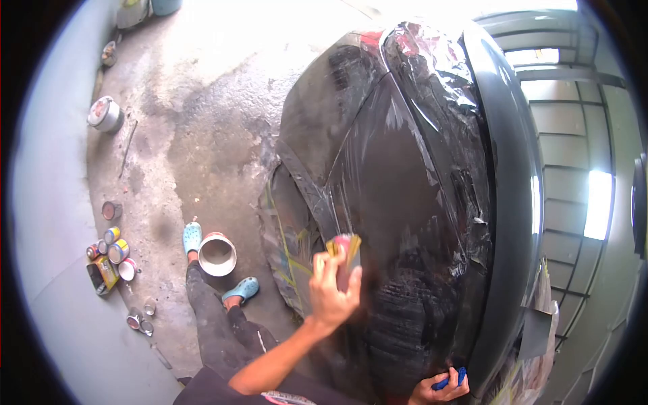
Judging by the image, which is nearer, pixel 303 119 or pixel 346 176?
pixel 346 176

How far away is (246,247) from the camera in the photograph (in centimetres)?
114.5

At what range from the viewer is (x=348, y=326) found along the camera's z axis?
437 millimetres

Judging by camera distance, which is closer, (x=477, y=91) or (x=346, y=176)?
(x=477, y=91)

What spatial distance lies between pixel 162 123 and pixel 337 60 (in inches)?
39.04

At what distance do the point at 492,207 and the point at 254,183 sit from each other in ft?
3.606

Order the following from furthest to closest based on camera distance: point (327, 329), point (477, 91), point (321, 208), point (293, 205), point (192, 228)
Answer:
1. point (192, 228)
2. point (293, 205)
3. point (321, 208)
4. point (327, 329)
5. point (477, 91)

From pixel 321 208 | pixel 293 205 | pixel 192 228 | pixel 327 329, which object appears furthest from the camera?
pixel 192 228

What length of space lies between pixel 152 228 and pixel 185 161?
40.2cm

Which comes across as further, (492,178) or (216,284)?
(216,284)

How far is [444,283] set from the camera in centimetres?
26.8

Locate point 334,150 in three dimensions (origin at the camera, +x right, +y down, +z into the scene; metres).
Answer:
(0.009, -0.107, 0.387)

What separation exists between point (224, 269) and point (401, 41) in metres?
1.117

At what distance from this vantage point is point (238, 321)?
0.805 m

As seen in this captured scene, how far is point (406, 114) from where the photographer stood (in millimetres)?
284

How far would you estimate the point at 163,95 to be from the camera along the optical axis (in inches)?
28.28

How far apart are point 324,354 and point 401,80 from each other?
3.055 feet

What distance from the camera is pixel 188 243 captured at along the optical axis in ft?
2.891

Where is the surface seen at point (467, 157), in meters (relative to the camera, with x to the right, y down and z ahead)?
(0.191, -0.069, 0.238)

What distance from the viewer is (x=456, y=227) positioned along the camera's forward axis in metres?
0.254

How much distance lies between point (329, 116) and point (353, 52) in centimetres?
15.1

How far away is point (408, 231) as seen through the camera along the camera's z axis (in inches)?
11.75

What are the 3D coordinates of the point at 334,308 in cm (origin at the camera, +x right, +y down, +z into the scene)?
(0.8, 16.9, 31.9)
